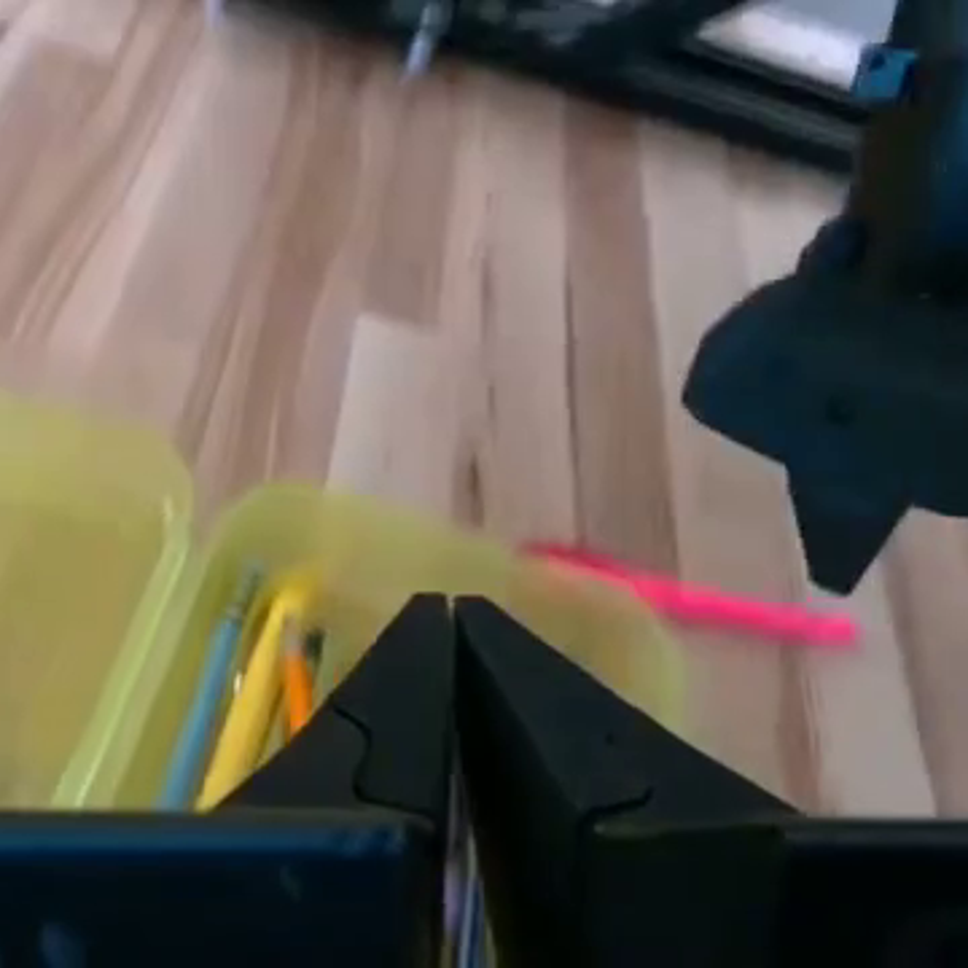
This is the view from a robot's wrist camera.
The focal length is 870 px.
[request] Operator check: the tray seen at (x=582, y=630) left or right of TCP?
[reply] right
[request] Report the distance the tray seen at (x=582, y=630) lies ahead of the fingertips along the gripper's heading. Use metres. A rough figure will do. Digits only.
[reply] 0.16
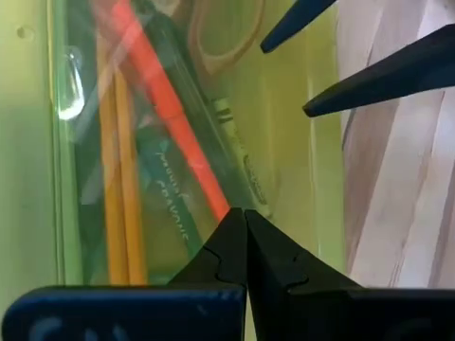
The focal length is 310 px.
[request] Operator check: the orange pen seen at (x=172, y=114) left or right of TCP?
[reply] left
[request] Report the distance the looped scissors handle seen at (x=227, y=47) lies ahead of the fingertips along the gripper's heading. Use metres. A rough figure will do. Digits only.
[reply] 0.08
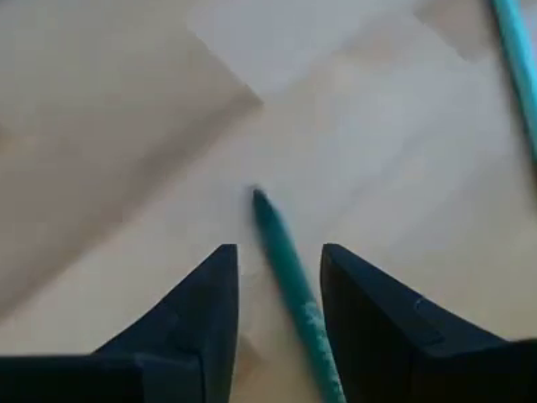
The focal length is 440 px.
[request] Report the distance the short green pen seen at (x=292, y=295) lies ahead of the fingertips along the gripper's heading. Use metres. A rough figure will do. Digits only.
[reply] 0.01
